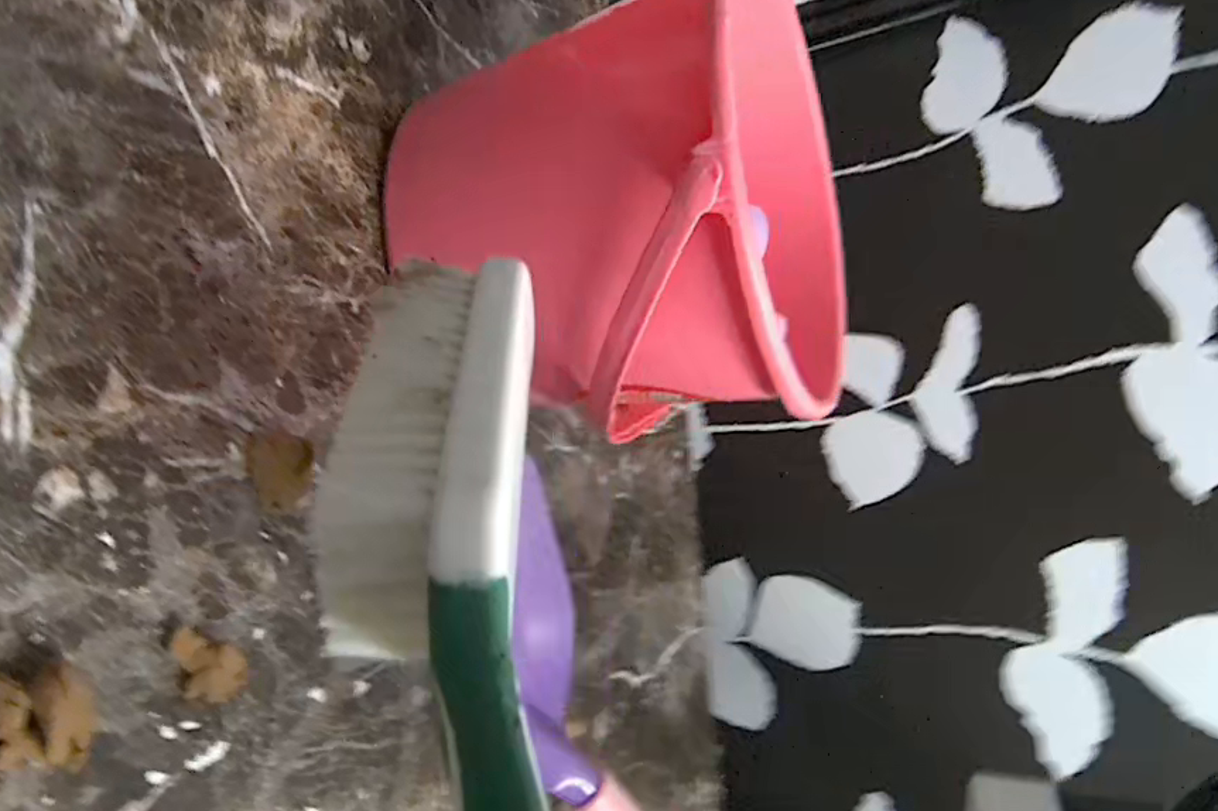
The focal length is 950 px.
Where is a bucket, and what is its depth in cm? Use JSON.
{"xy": [629, 158], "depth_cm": 36.7}
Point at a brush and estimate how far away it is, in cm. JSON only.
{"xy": [421, 471], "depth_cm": 13.4}
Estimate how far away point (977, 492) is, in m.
0.778
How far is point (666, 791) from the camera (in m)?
0.685
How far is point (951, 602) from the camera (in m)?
0.780
